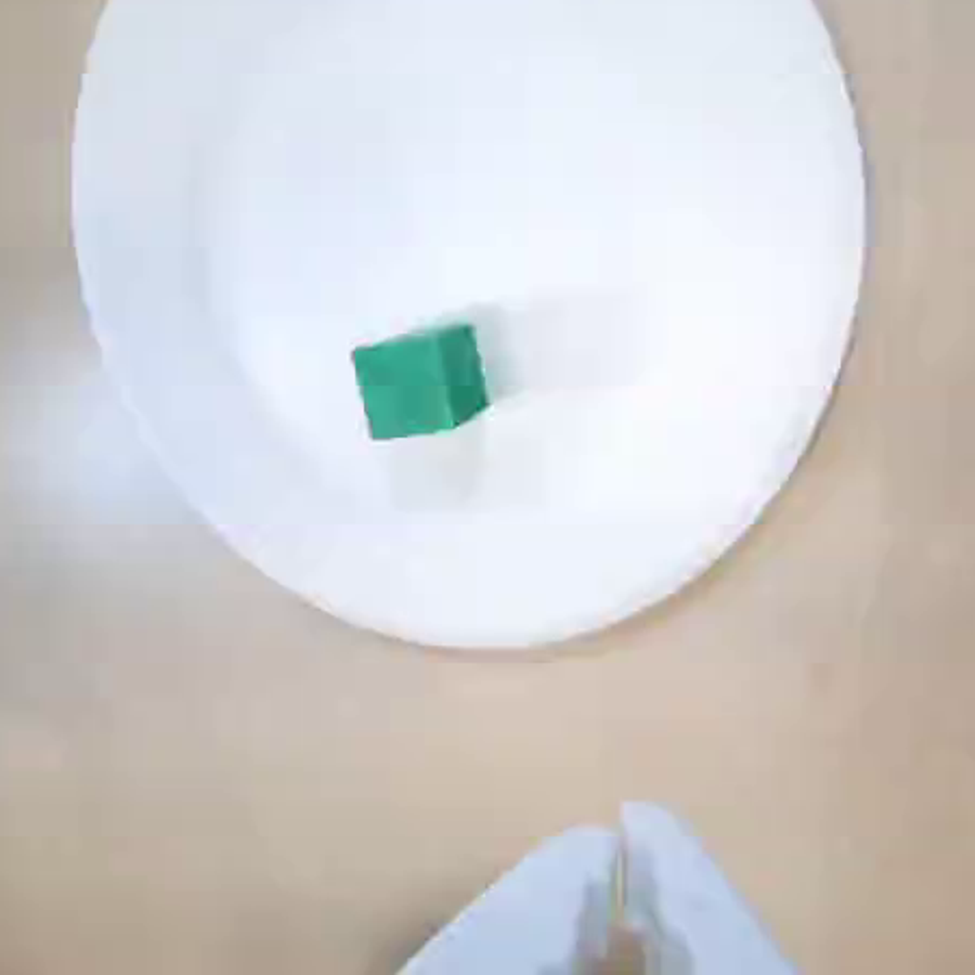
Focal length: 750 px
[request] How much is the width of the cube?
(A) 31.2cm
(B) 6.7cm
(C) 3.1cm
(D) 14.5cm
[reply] C
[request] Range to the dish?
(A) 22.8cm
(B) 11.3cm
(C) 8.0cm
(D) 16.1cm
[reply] D
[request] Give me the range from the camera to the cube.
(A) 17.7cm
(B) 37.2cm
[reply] A
